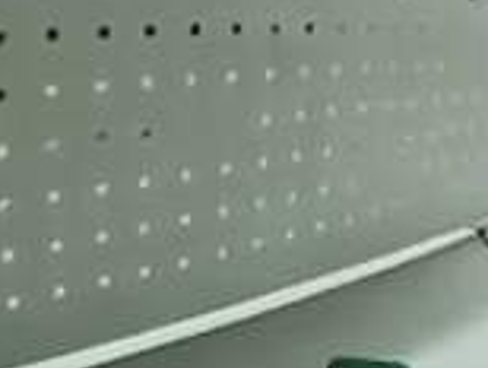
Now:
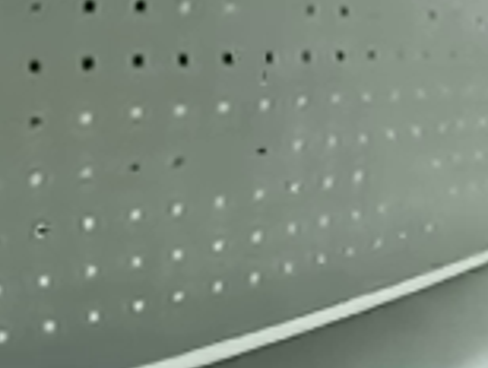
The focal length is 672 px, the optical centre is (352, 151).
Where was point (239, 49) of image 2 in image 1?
[207, 20]
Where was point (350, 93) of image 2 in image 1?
[319, 66]
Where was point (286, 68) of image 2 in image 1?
[255, 40]
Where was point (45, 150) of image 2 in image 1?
[11, 122]
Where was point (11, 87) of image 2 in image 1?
out of view
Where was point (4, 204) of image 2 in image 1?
out of view
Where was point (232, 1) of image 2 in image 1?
out of view
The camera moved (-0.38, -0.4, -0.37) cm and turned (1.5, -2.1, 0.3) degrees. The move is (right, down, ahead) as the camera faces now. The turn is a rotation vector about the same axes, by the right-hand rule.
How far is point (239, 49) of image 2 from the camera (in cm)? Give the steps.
Same point in image 1: (207, 20)
Lens distortion: too large to triangulate
Depth by eye ~ 34.2 cm
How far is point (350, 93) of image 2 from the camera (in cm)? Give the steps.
Same point in image 1: (319, 66)
Lens distortion: small
Corrected for the turn = (319, 66) rotated by (-1.5, 2.1, -0.3) degrees = (343, 84)
Parallax in y = 84 - 93 = -9 px, too small to triangulate
Depth by eye ~ 40.5 cm
